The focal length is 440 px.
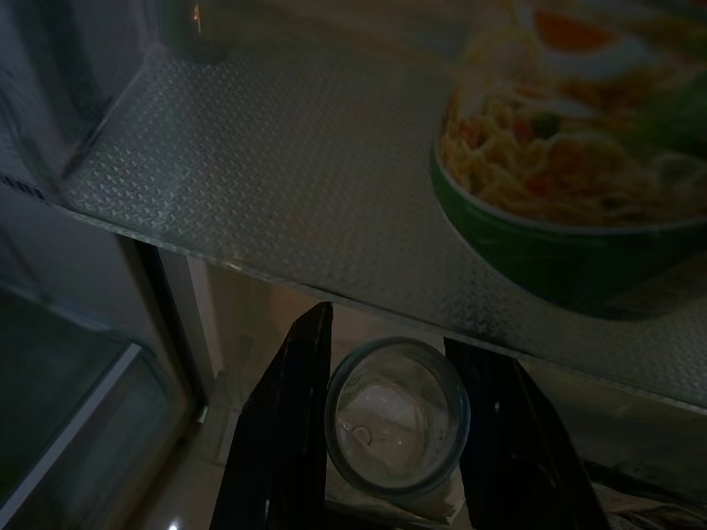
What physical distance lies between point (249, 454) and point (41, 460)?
45.5 cm

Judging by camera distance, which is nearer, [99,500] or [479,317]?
[479,317]

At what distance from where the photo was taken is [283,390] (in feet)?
0.24

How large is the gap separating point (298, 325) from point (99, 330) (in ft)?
1.68

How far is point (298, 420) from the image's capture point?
0.224 feet

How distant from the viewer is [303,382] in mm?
74

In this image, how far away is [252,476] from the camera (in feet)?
0.20

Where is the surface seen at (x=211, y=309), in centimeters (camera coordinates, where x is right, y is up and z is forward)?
(-10.3, -3.1, 32.3)

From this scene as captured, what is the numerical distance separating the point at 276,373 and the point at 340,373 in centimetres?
1.5

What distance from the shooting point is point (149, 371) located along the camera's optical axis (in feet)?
1.80

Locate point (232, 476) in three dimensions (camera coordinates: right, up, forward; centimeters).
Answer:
(-1.7, -2.9, 6.2)

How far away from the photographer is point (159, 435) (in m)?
0.62

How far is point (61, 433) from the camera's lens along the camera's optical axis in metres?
0.42

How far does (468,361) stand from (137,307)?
41.5cm

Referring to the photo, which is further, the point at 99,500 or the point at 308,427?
the point at 99,500

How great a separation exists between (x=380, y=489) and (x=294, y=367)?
0.090 ft

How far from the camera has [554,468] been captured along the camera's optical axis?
0.211 feet

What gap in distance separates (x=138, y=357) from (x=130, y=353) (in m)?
0.01

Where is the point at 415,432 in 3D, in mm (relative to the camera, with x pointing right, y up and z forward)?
(13, -34, 92)

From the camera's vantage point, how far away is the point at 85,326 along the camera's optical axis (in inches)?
20.06
